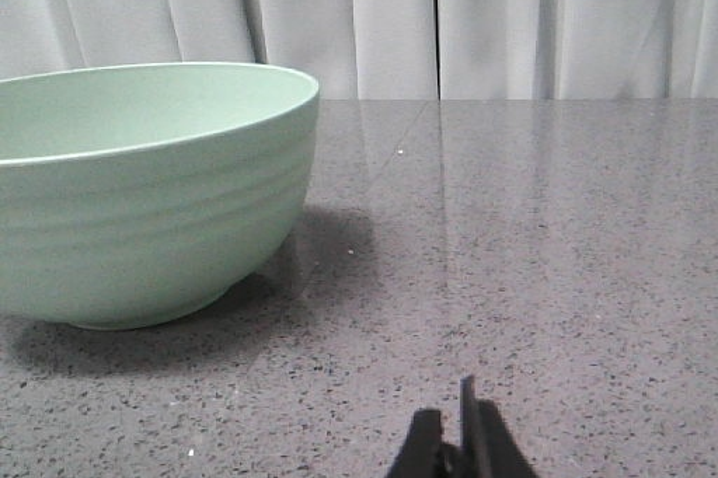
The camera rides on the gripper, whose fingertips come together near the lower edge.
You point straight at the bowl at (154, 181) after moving 11 cm to the left and 1 cm up.
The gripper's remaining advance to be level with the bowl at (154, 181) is 15 cm.
